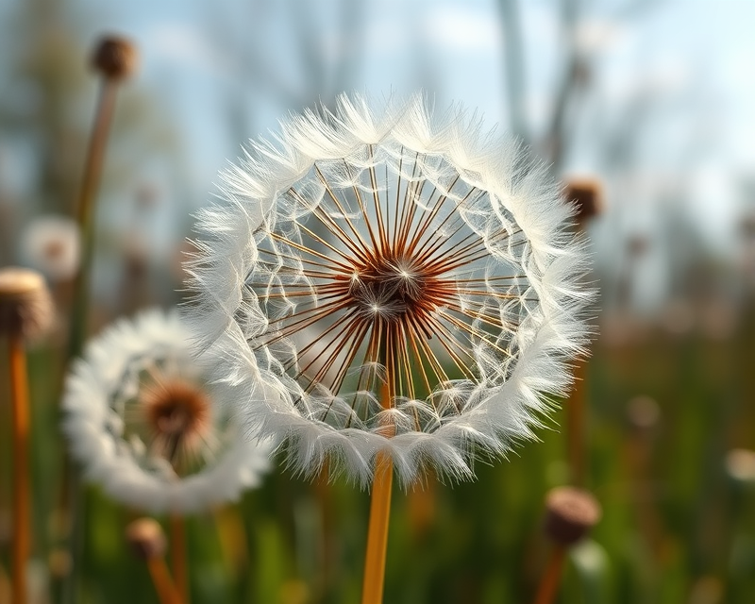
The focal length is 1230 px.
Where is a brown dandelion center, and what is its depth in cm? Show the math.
Position in the image: (390, 288)
Endpoints: (348, 291), (433, 279)
Size in the image = √((433 - 348)² + (291 - 279)²) = 86 px
Actual size ≈ 1.2 cm
Depth = focal length · actual size / size in the image = 1230 · 1.2 / 86 = 17.2 cm
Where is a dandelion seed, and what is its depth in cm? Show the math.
Position in the image: (390, 289)
Endpoints: (211, 207), (568, 379)
Size in the image = √((568 - 211)² + (379 - 207)²) = 396 px
Actual size ≈ 5.4 cm
Depth = focal length · actual size / size in the image = 1230 · 5.4 / 396 = 16.8 cm
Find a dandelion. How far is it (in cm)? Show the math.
Position in the image: (156, 420)
Endpoints: (93, 341), (220, 501)
Size in the image = √((220 - 93)² + (501 - 341)²) = 204 px
Actual size ≈ 3.8 cm
Depth = focal length · actual size / size in the image = 1230 · 3.8 / 204 = 22.9 cm
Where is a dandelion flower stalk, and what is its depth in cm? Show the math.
Position in the image: (111, 73)
Endpoints: (72, 356), (114, 39)
Size in the image = √((114 - 72)² + (356 - 39)²) = 320 px
Actual size ≈ 6.0 cm
Depth = focal length · actual size / size in the image = 1230 · 6.0 / 320 = 23.1 cm
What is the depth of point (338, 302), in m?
0.17
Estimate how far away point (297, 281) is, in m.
0.18
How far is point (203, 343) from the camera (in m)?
0.16
